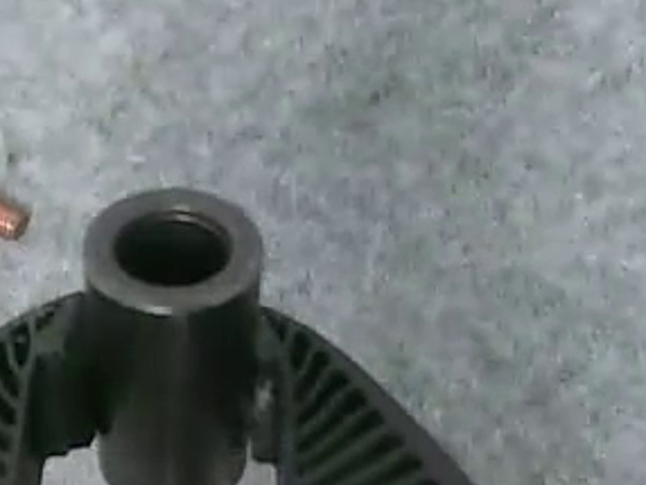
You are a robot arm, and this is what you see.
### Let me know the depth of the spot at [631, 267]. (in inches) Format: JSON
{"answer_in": 10.5}

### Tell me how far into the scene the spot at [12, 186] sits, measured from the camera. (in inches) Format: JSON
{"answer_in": 11.5}

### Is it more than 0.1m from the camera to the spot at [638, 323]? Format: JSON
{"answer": true}

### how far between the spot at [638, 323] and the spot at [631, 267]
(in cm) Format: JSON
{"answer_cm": 1.4}

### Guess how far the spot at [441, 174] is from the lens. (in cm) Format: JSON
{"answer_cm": 28.0}

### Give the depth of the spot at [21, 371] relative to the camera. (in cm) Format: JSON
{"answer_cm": 11.1}

